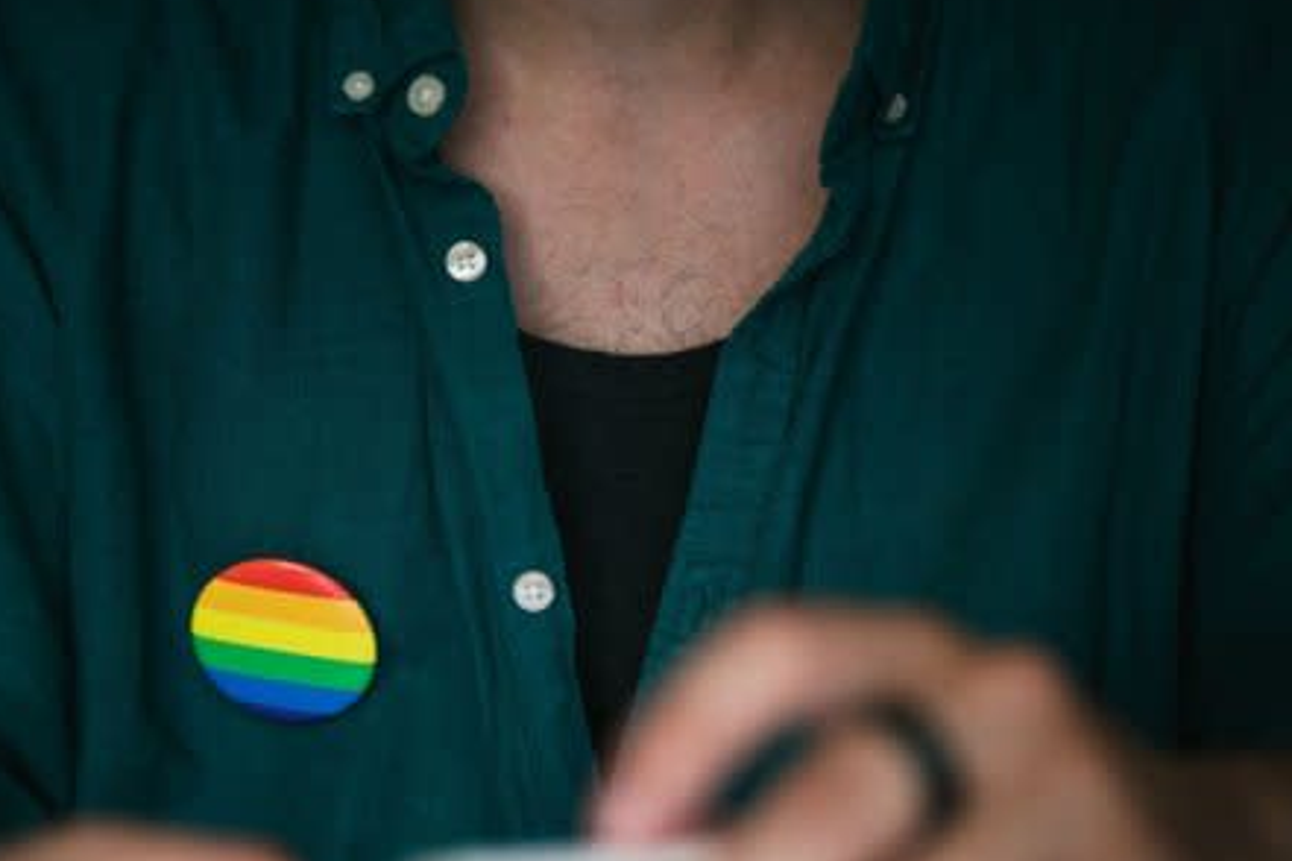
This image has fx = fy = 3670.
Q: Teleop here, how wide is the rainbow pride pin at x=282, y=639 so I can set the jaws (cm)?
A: ~6.2 centimetres
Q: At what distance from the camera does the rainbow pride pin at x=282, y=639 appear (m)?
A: ~1.179 metres
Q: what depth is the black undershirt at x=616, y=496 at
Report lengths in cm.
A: ~117.2 centimetres
